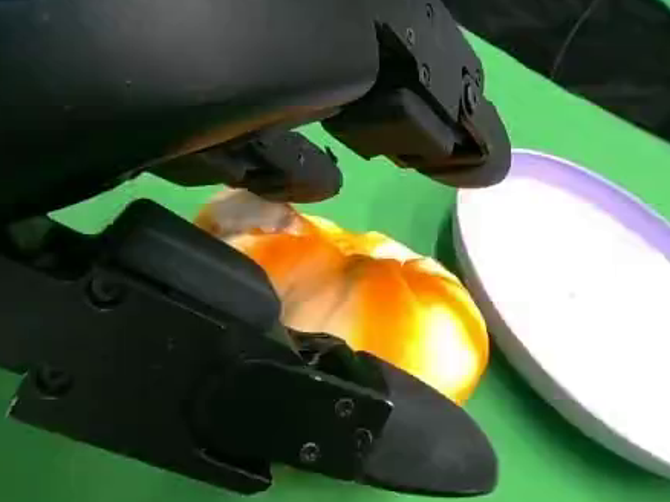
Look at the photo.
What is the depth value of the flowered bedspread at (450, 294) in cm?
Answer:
Not found
Locate the plate and estimate the distance from the camera (cm).
Answer:
(627, 329), 29.1 centimeters
50 centimeters — is the surface at (393, 218) closer than that to the camera? Yes or no?
Answer:
Yes
What is the depth value of the surface at (539, 317) in cm?
Answer:
26.7
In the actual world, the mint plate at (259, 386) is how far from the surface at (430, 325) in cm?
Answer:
Not in this picture
